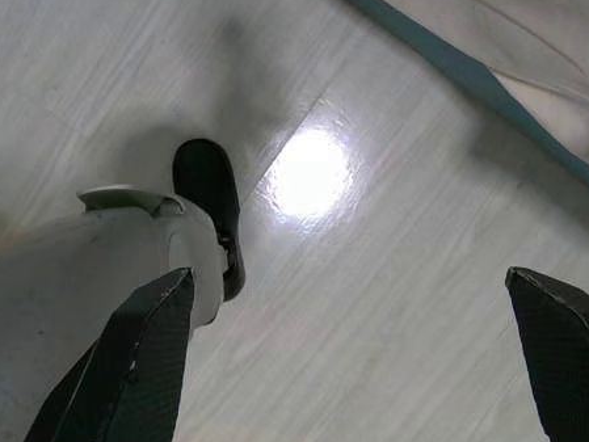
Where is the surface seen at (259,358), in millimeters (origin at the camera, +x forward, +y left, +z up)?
(668, 44, -172)

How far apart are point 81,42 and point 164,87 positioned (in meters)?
0.101

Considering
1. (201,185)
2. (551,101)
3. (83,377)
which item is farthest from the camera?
(201,185)

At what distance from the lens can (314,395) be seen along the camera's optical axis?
676 mm

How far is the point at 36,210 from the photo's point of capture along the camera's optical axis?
632 millimetres

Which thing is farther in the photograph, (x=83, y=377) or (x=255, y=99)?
(x=255, y=99)

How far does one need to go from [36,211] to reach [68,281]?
0.523 meters

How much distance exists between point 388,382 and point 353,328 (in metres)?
0.086

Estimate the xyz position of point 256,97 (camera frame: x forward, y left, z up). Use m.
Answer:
(0.608, 0.043, 0.141)

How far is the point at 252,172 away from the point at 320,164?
0.081 metres

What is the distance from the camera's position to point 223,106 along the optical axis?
24.02 inches

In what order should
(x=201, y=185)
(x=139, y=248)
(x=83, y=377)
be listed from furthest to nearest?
(x=201, y=185), (x=139, y=248), (x=83, y=377)

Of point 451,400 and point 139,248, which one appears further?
point 451,400

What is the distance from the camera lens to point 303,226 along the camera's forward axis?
2.093 feet

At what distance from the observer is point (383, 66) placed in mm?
599

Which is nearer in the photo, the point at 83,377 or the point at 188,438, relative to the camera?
the point at 83,377

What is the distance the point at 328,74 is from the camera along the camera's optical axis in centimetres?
60.2

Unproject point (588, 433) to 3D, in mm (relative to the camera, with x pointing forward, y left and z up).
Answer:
(79, -44, -32)

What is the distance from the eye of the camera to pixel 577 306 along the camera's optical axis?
8.6 centimetres

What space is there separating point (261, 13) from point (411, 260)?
335 mm

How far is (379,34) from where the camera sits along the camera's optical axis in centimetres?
59.2

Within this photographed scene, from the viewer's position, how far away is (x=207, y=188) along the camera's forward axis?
0.601 m
